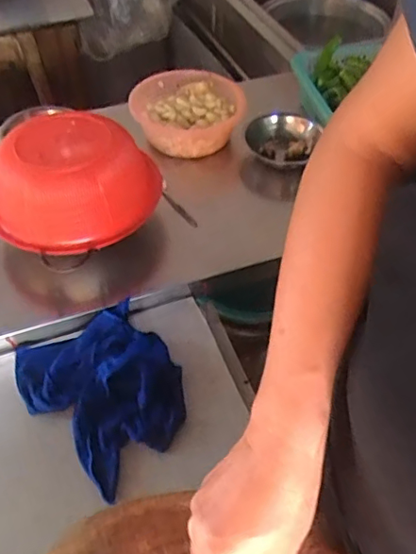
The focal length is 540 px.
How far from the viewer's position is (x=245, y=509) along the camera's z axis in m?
0.372

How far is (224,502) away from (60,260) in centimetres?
44.3

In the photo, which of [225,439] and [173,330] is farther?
[173,330]

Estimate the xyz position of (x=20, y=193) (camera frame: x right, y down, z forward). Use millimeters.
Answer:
(-247, -110, 709)

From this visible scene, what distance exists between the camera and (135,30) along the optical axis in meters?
1.541

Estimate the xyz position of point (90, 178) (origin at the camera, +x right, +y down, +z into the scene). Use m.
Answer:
(-0.151, -0.127, 0.690)

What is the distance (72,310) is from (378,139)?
518mm

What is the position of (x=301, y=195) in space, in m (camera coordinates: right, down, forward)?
(0.076, -0.066, 0.432)

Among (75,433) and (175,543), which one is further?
(75,433)

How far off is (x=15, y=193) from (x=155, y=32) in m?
1.087

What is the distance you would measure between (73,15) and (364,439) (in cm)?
130.4

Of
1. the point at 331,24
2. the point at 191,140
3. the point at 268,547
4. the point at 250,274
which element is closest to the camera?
the point at 268,547

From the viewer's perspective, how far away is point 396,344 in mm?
317

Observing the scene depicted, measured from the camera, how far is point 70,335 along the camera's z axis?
0.726 meters

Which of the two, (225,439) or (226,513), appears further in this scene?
(225,439)

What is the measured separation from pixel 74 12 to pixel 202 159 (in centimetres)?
67.8

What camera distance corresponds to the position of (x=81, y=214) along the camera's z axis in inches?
27.36

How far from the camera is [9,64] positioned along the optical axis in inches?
56.89

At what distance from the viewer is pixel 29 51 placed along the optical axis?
1390 mm

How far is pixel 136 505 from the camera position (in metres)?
0.494

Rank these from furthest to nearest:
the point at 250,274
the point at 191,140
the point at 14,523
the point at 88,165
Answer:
1. the point at 191,140
2. the point at 250,274
3. the point at 88,165
4. the point at 14,523

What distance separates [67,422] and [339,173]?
450 millimetres

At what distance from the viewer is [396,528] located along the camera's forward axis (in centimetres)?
33.1
